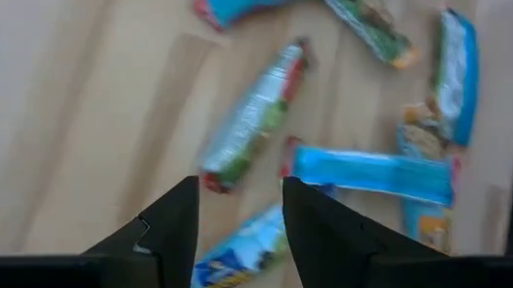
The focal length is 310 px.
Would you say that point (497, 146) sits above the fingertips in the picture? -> Yes
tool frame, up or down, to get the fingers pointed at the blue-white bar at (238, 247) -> down
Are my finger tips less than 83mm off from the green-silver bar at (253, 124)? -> No
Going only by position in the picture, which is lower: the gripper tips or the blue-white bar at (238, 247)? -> The blue-white bar at (238, 247)
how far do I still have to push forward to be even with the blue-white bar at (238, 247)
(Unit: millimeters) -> 76
